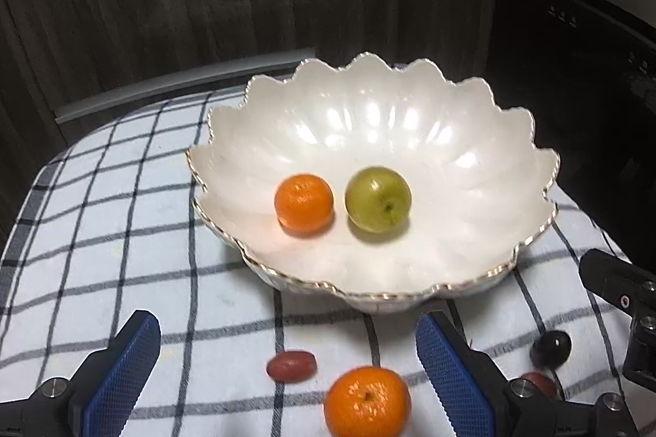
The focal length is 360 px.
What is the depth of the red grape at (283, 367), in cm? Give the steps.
Physical size ≈ 3.0 cm
Edge pixels: (265, 368), (317, 366)
Size in pixels = √((317 - 265)² + (368 - 366)²) = 52 px
Depth = focal length × physical size / size in pixels = 360 × 3.0 / 52 = 20.8 cm
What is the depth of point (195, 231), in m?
0.29
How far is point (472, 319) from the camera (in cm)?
21.1
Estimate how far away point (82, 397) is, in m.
0.06
